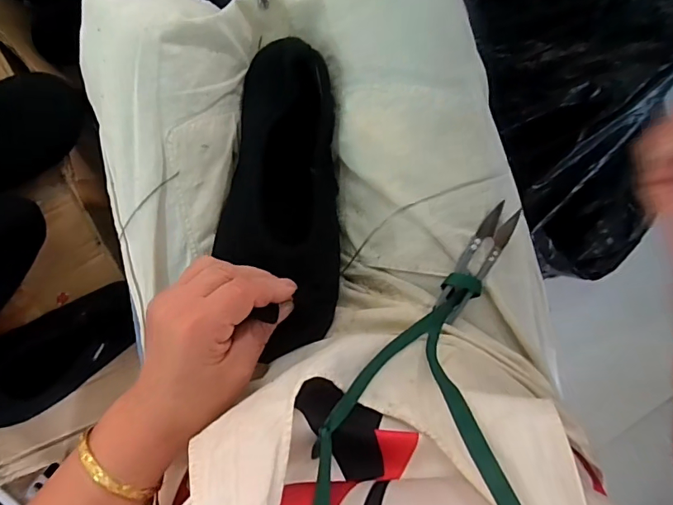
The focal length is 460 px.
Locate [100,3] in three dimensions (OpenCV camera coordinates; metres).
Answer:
(-0.186, -0.196, 0.328)

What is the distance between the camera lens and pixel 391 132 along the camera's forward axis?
34.9cm

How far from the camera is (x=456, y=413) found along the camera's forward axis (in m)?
0.251

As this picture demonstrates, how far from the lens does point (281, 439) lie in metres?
0.229

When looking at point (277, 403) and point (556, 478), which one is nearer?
point (556, 478)

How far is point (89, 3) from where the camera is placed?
334mm

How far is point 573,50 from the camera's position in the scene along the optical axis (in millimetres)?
553

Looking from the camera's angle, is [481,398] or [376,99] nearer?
[481,398]

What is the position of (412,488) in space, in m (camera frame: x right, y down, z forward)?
(0.033, 0.109, 0.232)

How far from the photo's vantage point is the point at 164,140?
332mm

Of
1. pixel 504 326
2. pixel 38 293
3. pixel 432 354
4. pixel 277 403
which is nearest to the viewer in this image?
pixel 277 403

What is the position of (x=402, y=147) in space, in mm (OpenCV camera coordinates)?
(48, -81, 351)

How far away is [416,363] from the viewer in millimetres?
323

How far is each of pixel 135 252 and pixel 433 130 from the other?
0.833 ft

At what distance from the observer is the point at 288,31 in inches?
16.08

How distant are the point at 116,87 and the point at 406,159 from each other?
0.229 meters

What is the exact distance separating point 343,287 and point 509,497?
0.695 ft

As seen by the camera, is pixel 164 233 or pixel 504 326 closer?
pixel 164 233

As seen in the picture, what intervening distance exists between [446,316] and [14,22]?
1.870 ft

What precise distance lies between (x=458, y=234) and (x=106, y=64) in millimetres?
307

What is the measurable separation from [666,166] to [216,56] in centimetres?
30.1

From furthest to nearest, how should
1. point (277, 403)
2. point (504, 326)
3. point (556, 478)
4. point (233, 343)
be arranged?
point (504, 326) → point (233, 343) → point (277, 403) → point (556, 478)

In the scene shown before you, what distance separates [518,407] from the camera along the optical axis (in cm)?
24.2
